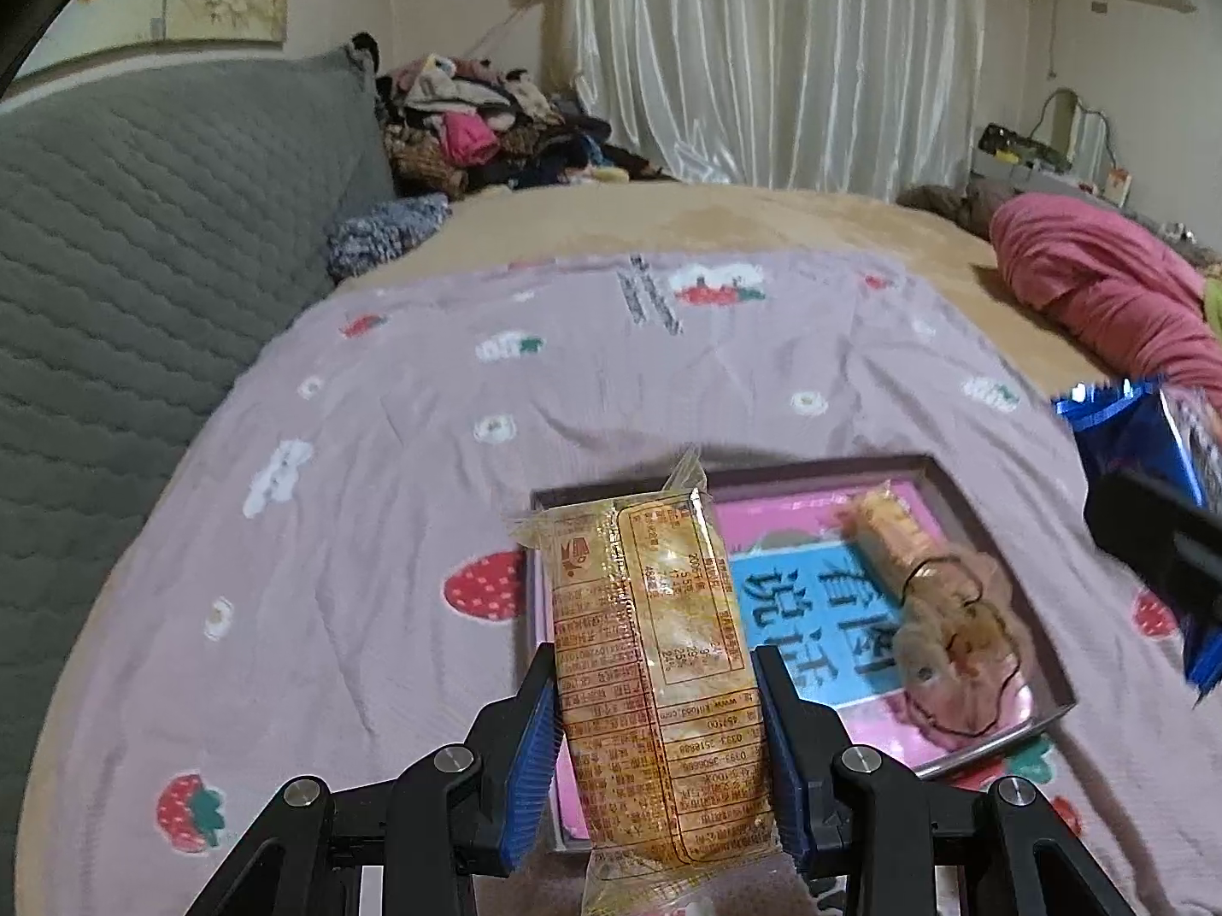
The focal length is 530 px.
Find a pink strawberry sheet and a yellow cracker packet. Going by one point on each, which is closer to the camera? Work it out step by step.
Pink strawberry sheet: at (313, 605), depth ≈ 30.0 cm
Yellow cracker packet: at (660, 705), depth ≈ 9.7 cm
Compare the depths: 9.7 < 30.0
Closer: yellow cracker packet
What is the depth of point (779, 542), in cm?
35.3
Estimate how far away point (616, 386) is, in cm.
46.4
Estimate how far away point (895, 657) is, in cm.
27.1
